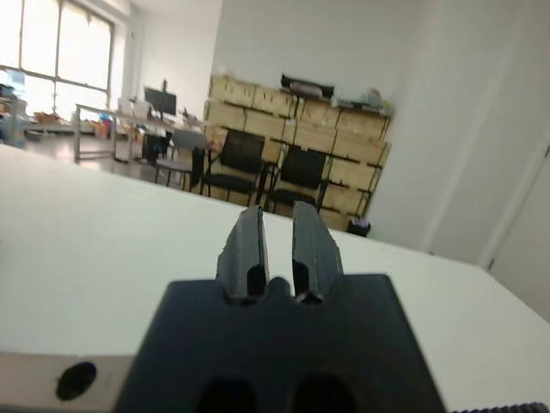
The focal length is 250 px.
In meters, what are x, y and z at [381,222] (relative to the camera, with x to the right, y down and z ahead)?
(1.105, 0.020, 2.877)

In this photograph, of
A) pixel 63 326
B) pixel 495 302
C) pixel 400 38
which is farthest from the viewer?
pixel 400 38

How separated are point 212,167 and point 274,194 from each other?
852mm

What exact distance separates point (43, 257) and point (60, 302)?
10.0 cm

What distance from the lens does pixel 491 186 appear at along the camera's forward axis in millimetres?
2478

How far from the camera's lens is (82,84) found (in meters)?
4.21

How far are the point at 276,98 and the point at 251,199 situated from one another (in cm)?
133.4

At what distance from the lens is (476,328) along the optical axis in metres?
0.39

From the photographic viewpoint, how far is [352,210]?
9.998 ft

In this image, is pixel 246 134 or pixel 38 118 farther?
pixel 38 118

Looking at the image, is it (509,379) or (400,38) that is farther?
(400,38)

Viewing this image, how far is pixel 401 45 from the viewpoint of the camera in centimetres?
285.8

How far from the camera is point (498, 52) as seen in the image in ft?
7.49

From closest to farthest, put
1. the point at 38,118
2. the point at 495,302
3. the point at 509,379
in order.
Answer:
1. the point at 509,379
2. the point at 495,302
3. the point at 38,118

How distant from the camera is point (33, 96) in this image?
12.069 feet

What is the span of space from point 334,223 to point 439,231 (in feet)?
3.63

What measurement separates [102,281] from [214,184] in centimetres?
244.5

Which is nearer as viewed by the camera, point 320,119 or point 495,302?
point 495,302

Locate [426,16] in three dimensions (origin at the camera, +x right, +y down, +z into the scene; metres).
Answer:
(1.484, -2.120, 2.600)

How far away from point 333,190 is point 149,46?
3.87 meters

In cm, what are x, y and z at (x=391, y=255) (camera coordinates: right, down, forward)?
(26.0, 8.3, 61.8)

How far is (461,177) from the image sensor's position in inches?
99.47

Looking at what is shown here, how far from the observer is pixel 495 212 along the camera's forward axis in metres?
2.51
